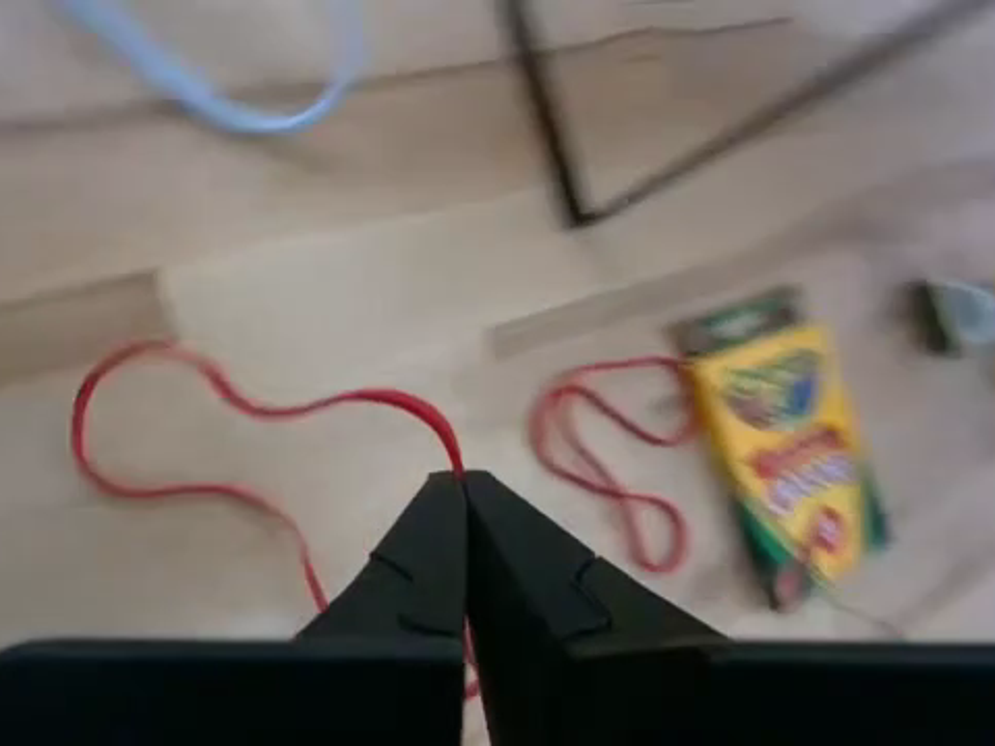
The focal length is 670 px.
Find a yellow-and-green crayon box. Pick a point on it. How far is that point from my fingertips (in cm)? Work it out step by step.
Where the fingertips would meet: at (463, 497), depth ≈ 11.0 cm
Yellow-and-green crayon box: at (772, 394), depth ≈ 26.1 cm
Ahead = object depth - fingertip depth = 26.1 - 11.0 = 15.1 cm
Right of the fingertips ≈ 13.5 cm
Down from the fingertips ≈ -1.3 cm
Total distance = √(ahead² + right² + down²) = √(15.1² + 13.5² + (-1.3)²) = 20.3 cm
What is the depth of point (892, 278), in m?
0.317
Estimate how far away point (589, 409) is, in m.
0.242
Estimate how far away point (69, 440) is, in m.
0.180
